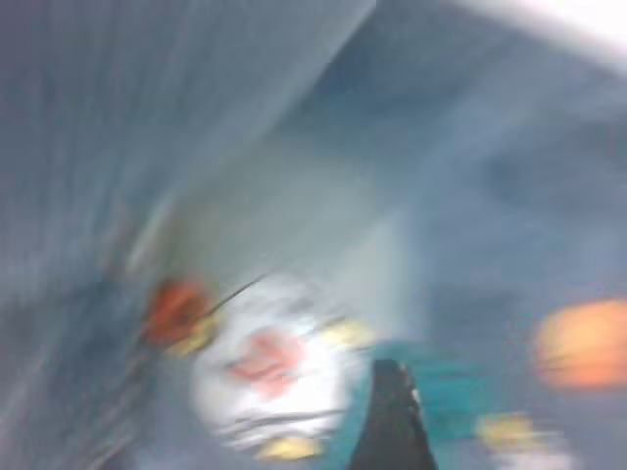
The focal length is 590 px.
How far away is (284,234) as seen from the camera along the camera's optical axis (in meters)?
0.252

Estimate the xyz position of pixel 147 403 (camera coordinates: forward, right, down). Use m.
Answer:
(0.273, -0.073, 0.075)

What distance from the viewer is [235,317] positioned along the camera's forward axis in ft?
0.853

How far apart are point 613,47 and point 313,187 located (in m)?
0.121

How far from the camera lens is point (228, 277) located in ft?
0.854

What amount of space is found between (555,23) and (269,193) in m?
0.126

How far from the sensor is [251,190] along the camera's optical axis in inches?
10.08

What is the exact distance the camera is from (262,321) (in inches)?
10.10

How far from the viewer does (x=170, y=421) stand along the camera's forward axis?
270 millimetres

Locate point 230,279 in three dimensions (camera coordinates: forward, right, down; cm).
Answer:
(26.0, -3.4, 1.7)

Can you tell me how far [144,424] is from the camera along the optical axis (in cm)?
27.4

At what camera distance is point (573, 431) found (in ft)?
0.736

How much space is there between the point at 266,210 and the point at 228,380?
0.252ft

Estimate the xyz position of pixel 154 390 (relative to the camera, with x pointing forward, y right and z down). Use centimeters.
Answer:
(27.2, -7.0, 6.8)

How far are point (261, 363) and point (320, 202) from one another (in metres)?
0.075

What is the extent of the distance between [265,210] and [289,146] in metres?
0.029

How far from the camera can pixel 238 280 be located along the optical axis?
25.9 cm

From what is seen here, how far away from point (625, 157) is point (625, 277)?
4.3 cm
